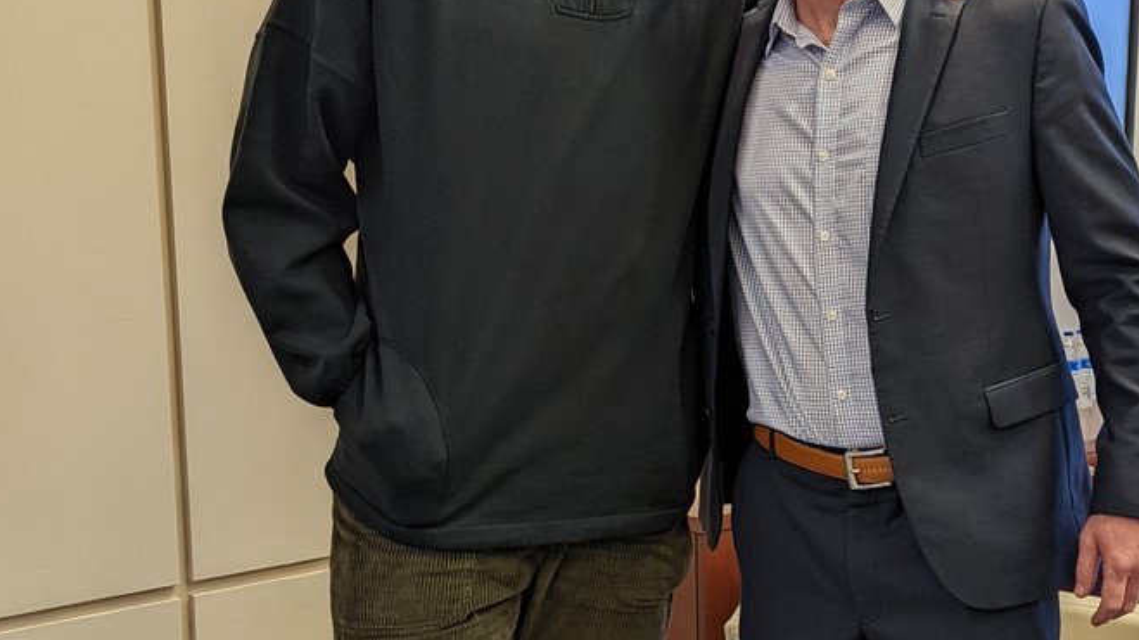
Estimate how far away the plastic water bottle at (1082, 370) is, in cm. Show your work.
Edge pixels: (1072, 330), (1089, 409)
Physical size: about 20.4 cm
Size in the image = sqrt((1089 - 1072)^2 + (409 - 330)^2) = 81 px
Focal length: about 1630 px
Distance = focal length * physical size / size in the image = 1630 * 20.4 / 81 = 410.5 cm
